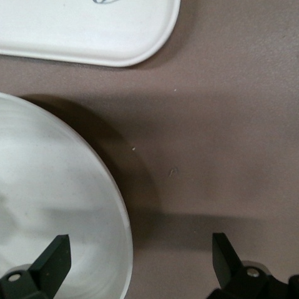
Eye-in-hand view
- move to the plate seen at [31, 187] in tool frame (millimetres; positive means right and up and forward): [-89, +27, +30]
